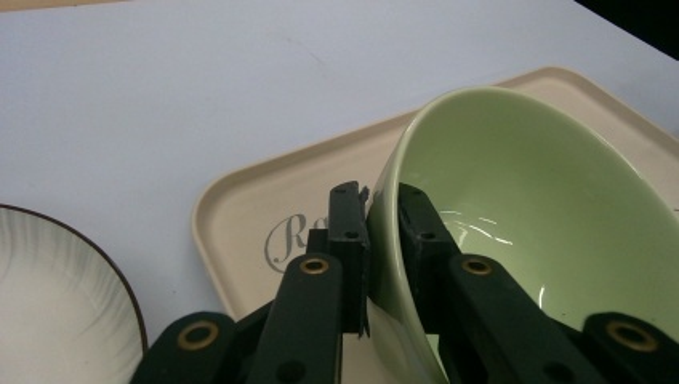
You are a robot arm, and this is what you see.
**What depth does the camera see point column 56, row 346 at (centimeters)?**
Roughly 14.1 cm.

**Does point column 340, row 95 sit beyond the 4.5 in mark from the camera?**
Yes

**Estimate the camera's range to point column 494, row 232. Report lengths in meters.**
Estimated at 0.146 m.

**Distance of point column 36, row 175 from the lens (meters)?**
Depth: 0.191 m.

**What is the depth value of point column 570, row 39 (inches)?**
Point column 570, row 39 sits about 16.3 in away.

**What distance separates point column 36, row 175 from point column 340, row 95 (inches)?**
About 7.9 in, straight-line.

